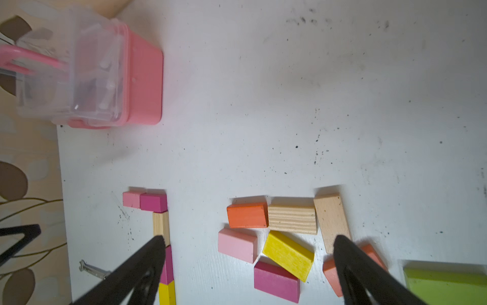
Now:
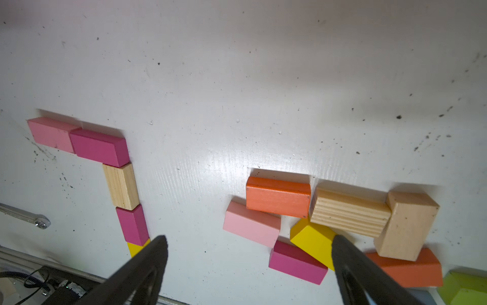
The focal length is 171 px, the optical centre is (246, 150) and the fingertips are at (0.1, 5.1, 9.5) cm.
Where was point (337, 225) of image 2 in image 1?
[286, 228]
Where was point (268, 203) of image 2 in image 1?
[241, 220]
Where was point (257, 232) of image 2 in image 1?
[239, 248]
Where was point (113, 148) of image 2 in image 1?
[159, 199]
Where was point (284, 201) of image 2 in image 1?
[249, 215]
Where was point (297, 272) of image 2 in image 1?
[277, 290]
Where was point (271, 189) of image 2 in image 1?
[241, 208]
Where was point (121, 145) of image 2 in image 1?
[164, 198]
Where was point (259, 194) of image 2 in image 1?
[235, 213]
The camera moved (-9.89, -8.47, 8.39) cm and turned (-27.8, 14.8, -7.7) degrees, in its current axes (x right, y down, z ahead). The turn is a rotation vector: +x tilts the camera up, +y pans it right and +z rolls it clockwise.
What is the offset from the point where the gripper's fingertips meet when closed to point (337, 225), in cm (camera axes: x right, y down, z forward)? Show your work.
Match in image 1: (286, 228)
Lens distortion: small
Corrected for the turn = (286, 228) rotated by (27.8, -14.8, 7.7) degrees = (235, 141)
Parallax in x = 235 − 337 = -102 px
Pixels from centre = 235 − 246 = -11 px
Depth = (focal length × move right − pixels from centre × move ahead) / parallax = (171 × (-9.89) − (-11) × 8.39) / (-102) = (-1691.19 − (-92.29)) / (-102) = -1598.9 / (-102) = 15.7 cm
Right of the camera ≈ 8.4 cm
Down from the camera ≈ 6.4 cm
Offset = (right, down, depth) − fingertips = (8.4, 6.4, 15.7) − (0.1, 5.1, 9.5) = (8.3, 1.3, 6.2) cm
Would closing now pinch that exact spot? no
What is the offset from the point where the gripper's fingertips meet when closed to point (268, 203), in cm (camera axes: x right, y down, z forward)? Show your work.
Match in image 1: (241, 220)
Lens distortion: small
Corrected for the turn = (241, 220) rotated by (27.8, -14.8, 7.7) degrees = (193, 130)
Parallax in x = 193 − 268 = -75 px
Pixels from centre = 193 − 246 = -53 px
Depth = (focal length × move right − pixels from centre × move ahead) / parallax = (171 × (-9.89) − (-53) × 8.39) / (-75) = (-1691.19 − (-444.67)) / (-75) = -1246.52 / (-75) = 16.6 cm
Right of the camera ≈ 2.1 cm
Down from the camera ≈ 4.8 cm
Offset = (right, down, depth) − fingertips = (2.1, 4.8, 16.6) − (0.1, 5.1, 9.5) = (2.0, -0.3, 7.1) cm
Would closing now pinch that exact spot? no
